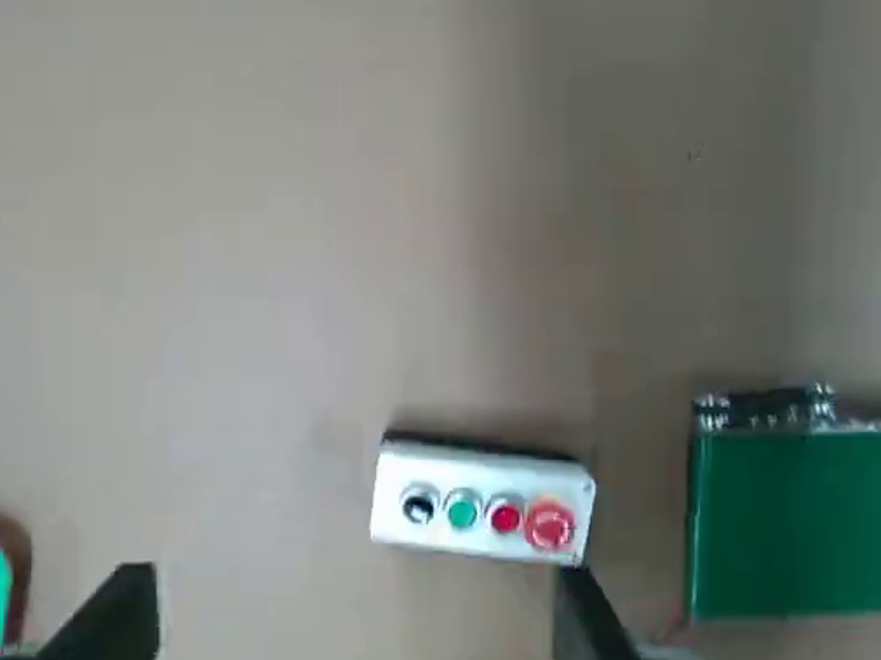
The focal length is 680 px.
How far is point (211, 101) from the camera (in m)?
0.542
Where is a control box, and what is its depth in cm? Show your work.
Location: (446, 497)
Edges: (375, 487), (591, 516)
Apparent span = √((591 − 375)² + (516 − 487)²) = 218 px
Real span ≈ 16.9 cm
Depth = focal length × real span / apparent span = 680 × 16.9 / 218 = 52.7 cm
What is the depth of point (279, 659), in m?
0.624
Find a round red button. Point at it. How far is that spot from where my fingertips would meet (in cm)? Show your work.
Where the fingertips would meet: pixel (360, 577), depth ≈ 15.6 cm
Round red button: pixel (551, 521), depth ≈ 50.5 cm
Ahead = object depth − fingertip depth = 50.5 − 15.6 = 34.9 cm
Right of the fingertips ≈ 12.4 cm
Down from the fingertips ≈ 7.2 cm
Straight-line distance = √(ahead² + right² + down²) = √(34.9² + 12.4² + 7.2²) = 37.7 cm
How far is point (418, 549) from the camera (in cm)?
60.4
